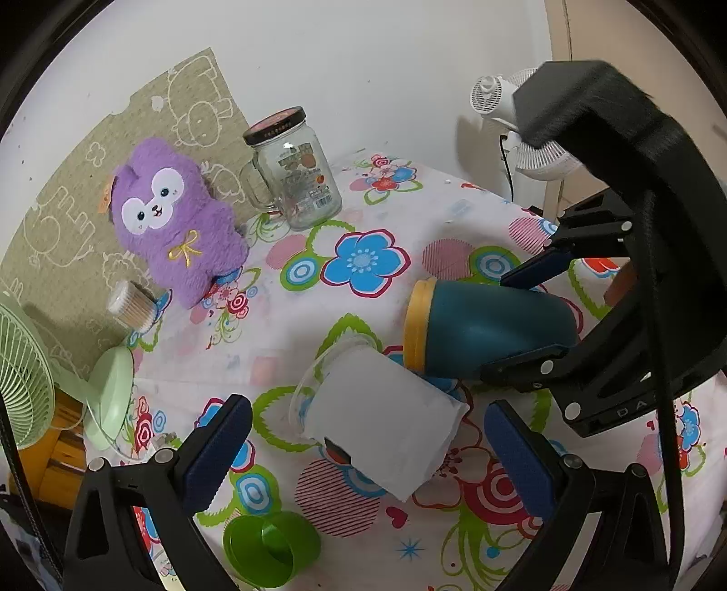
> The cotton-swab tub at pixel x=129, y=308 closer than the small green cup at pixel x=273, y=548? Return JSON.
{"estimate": false}
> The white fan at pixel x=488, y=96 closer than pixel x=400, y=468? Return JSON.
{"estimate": false}
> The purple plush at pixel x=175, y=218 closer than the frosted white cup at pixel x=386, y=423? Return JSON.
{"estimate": false}
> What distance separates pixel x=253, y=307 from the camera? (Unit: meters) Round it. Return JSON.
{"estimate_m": 0.29}
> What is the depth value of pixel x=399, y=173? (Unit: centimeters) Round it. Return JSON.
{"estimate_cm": 36}
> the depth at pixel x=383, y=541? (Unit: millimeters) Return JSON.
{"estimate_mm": 141}
